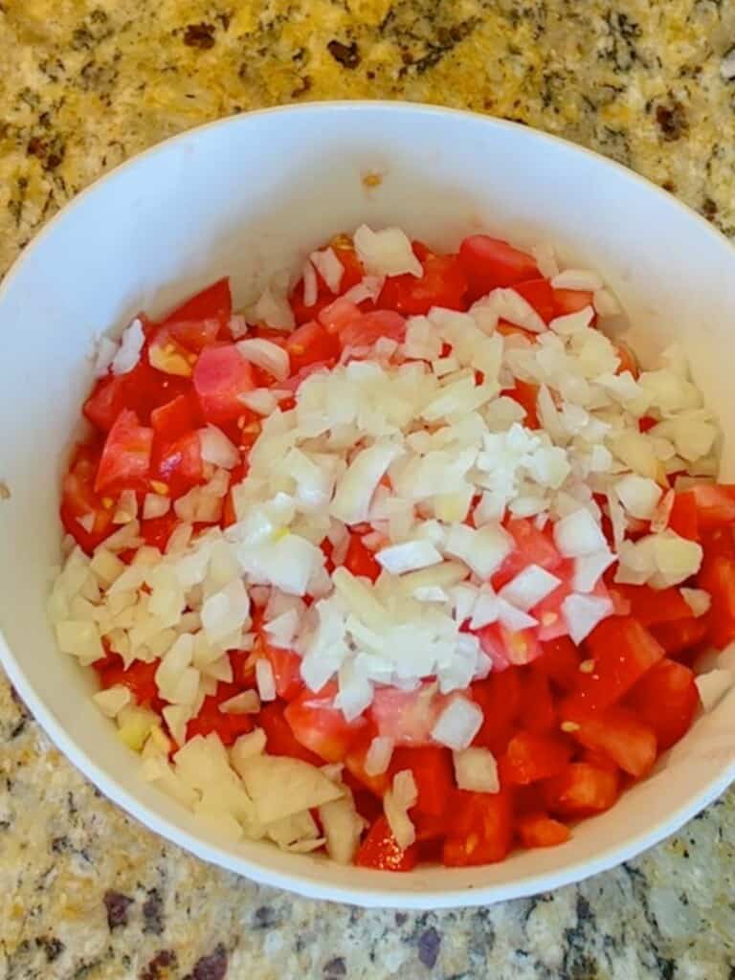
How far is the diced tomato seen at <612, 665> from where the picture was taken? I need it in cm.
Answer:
It's roughly 34.2 centimeters from the lens.
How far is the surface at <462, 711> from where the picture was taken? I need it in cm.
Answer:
It's roughly 33.8 centimeters from the lens.
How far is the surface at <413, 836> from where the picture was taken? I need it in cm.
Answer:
It's roughly 33.6 centimeters from the lens.
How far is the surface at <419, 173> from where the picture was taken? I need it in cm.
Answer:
It's roughly 38.9 centimeters from the lens.
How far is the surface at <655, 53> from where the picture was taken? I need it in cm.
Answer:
It's roughly 42.2 centimeters from the lens.
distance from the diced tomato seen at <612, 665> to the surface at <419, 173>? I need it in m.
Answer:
I'd say 0.108 meters.
